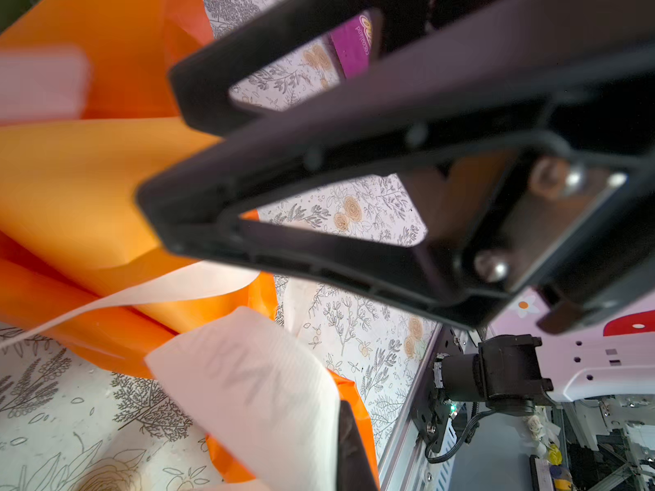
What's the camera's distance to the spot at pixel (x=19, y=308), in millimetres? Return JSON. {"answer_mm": 104}
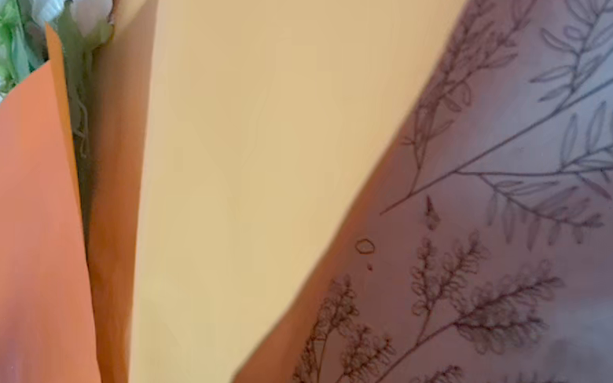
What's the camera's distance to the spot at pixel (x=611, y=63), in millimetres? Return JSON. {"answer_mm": 117}
